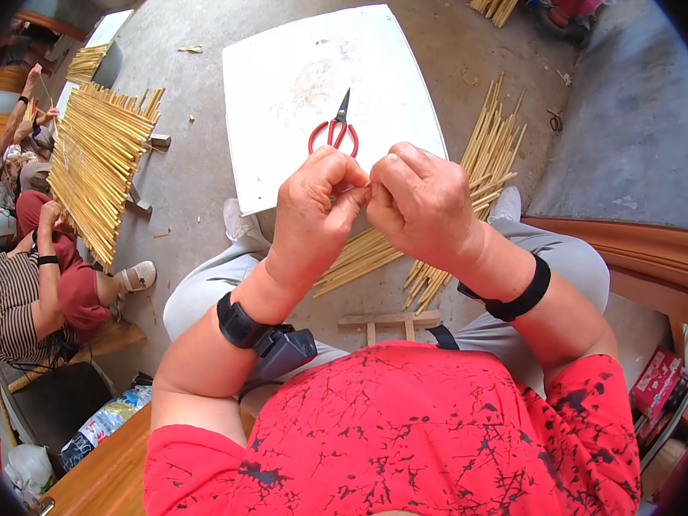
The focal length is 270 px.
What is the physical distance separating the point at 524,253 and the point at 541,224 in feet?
1.469

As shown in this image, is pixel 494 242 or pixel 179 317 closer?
pixel 494 242

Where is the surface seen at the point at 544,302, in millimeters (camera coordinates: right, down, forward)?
(185, 42, 190)

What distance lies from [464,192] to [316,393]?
209mm

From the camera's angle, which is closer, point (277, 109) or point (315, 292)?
point (277, 109)

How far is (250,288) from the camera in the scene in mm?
221

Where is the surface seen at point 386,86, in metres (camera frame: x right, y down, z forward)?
(0.083, -0.329, 0.425)

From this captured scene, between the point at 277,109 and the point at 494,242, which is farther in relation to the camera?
the point at 277,109

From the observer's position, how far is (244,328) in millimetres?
214

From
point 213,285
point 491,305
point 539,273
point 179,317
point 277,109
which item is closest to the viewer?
point 539,273

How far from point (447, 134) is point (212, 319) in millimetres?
748

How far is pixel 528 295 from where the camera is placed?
0.192 m

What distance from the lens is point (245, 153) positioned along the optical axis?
18.32 inches

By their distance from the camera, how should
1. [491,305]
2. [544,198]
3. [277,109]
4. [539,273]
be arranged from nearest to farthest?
[539,273]
[491,305]
[277,109]
[544,198]

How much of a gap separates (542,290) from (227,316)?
289 millimetres

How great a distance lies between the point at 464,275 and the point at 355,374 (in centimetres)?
13.6

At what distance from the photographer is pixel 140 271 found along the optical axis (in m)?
0.744

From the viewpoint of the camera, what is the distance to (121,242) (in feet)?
2.501

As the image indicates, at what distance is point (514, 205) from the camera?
0.616 metres

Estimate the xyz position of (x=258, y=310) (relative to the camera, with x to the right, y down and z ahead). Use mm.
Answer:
(-73, 45, 215)

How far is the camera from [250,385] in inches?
11.86

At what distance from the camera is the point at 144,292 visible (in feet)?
2.652

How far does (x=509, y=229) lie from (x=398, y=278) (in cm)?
33.3
